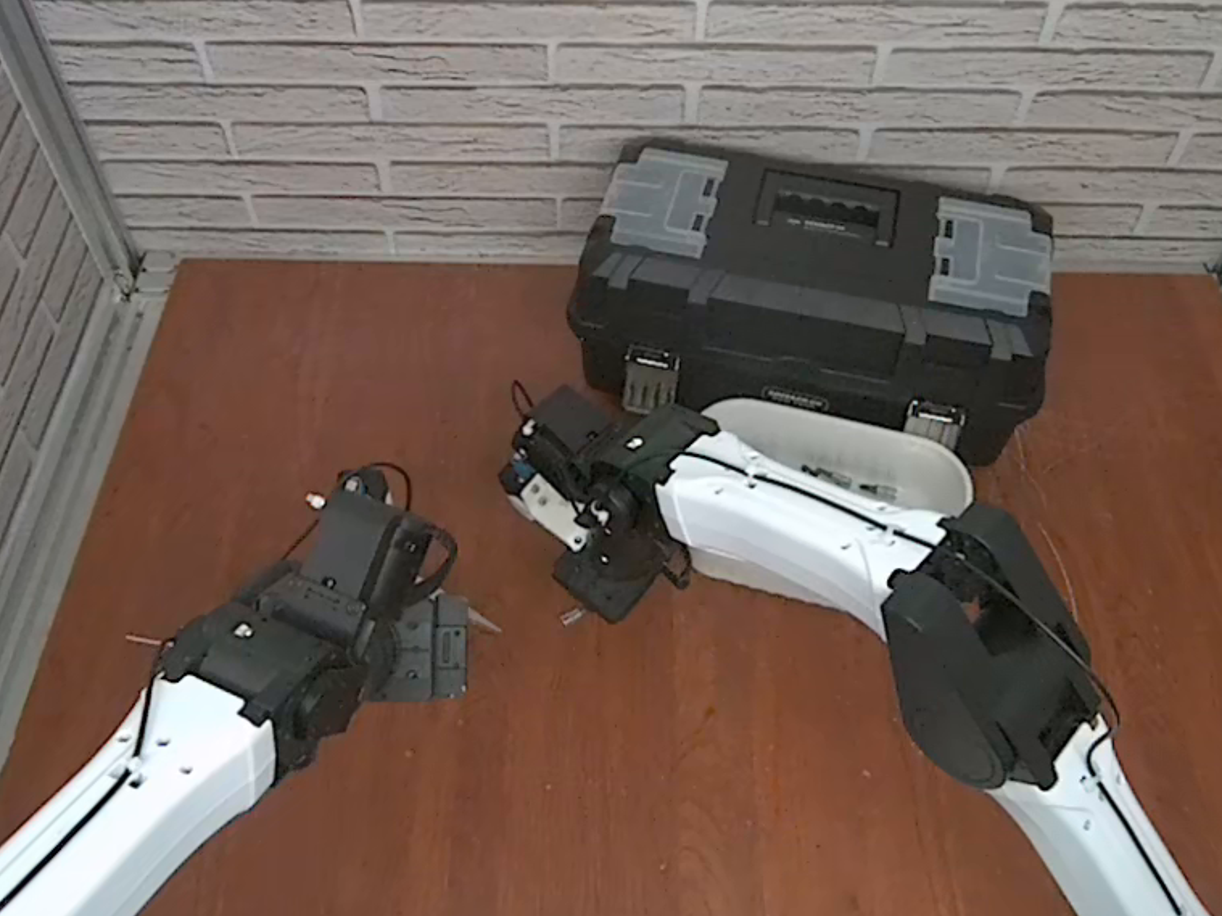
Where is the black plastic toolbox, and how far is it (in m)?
(707, 276), 0.978 m
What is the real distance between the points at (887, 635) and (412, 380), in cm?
65.8
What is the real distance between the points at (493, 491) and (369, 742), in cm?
21.6
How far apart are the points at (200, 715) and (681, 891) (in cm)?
43.7
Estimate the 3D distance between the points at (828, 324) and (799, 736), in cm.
33.0
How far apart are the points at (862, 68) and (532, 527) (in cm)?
52.9
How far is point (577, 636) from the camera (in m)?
0.963
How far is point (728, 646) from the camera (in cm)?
96.0
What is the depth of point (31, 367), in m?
1.100
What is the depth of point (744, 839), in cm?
86.5
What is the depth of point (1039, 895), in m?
0.842
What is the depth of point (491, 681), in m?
0.954
